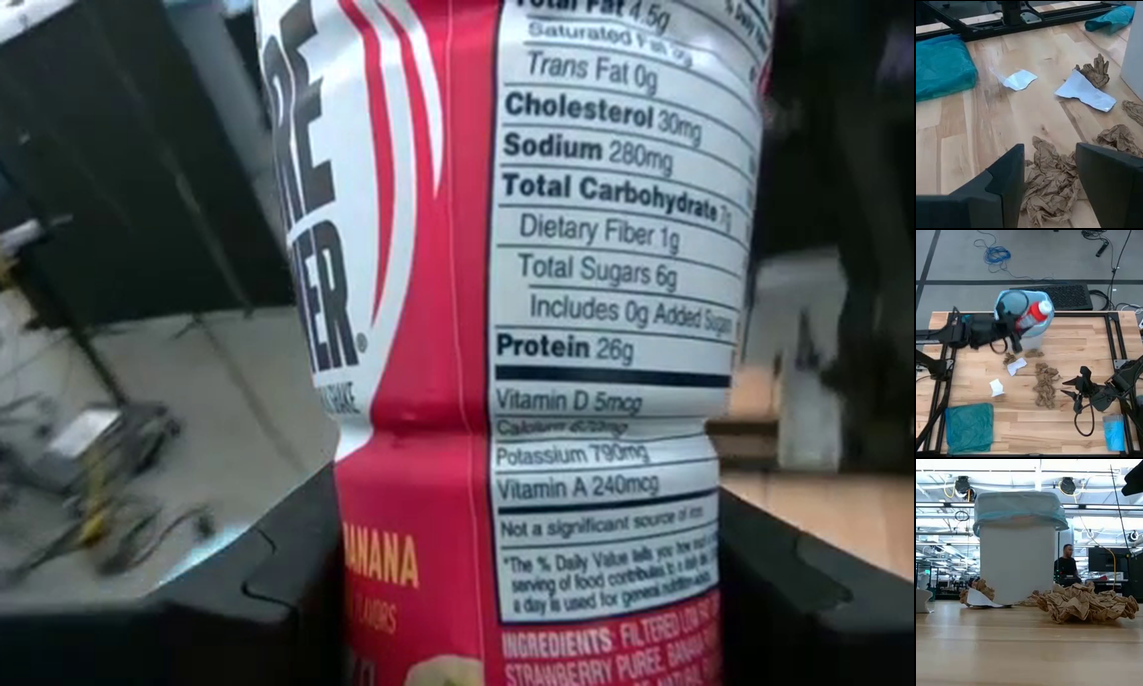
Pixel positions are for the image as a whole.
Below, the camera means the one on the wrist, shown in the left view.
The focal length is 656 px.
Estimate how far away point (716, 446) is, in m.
0.66
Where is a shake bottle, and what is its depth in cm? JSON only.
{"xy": [410, 626], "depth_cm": 6.5}
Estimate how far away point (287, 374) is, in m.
3.12
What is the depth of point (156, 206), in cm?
346.0
